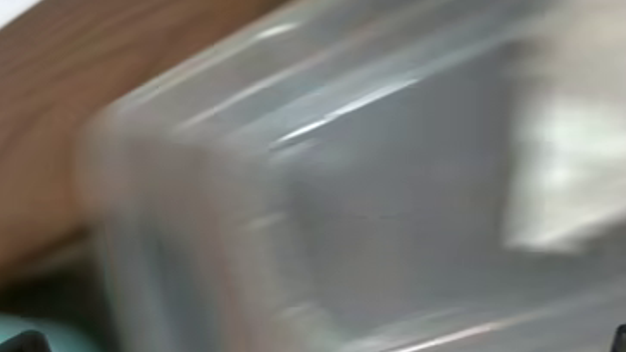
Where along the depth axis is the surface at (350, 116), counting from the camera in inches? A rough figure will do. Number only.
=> 11
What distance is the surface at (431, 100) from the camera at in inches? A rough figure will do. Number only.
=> 10
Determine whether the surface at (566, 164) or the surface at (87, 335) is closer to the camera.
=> surface at (566, 164)
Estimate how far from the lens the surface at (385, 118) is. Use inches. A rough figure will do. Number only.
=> 10
